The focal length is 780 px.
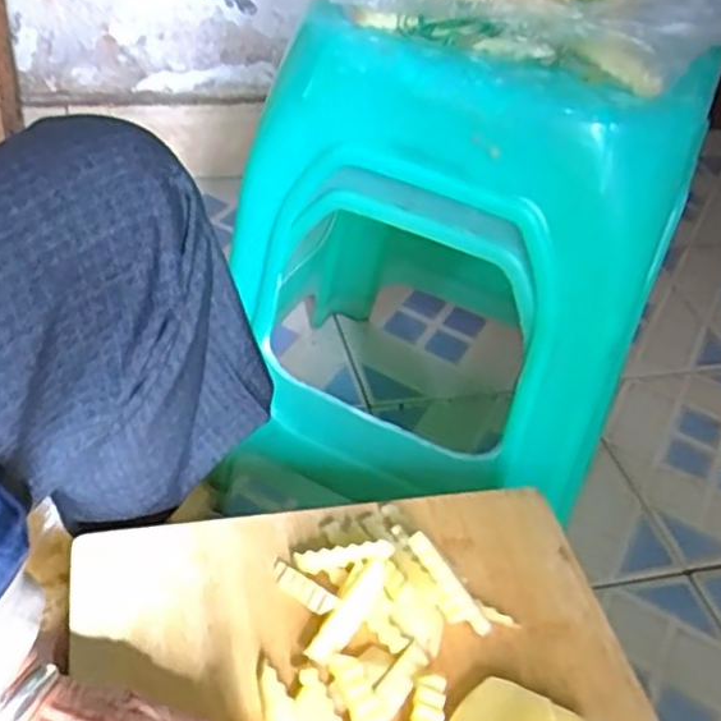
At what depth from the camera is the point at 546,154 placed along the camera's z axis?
1.482 ft

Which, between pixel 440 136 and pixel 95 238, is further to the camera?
pixel 440 136

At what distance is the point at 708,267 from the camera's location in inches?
45.94

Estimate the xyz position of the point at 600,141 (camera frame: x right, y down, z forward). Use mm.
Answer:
(131, -122, 443)

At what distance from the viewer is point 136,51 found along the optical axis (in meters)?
1.005

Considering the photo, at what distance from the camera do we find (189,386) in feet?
1.491

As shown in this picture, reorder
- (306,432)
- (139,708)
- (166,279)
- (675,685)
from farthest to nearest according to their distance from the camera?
(675,685) > (306,432) > (166,279) > (139,708)

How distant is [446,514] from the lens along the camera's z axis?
501 millimetres

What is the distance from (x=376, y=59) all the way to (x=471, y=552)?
29.8 centimetres

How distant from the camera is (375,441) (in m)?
0.611

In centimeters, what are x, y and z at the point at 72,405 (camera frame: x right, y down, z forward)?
(-14.8, 2.3, 38.8)

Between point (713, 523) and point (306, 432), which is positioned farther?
point (713, 523)

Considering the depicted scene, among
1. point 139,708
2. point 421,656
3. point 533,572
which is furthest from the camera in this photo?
point 533,572

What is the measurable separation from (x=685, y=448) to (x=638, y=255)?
50.2 cm

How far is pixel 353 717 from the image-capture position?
0.392 metres

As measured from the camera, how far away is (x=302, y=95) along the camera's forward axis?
1.603ft

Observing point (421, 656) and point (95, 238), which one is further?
point (421, 656)

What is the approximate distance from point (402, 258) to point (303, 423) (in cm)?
33.3

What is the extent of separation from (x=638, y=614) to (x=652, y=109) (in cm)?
48.9

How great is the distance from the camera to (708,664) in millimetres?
726

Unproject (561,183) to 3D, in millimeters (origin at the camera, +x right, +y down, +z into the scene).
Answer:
(114, -103, 458)

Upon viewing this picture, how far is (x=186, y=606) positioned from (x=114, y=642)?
42 mm

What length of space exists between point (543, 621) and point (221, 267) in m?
0.278
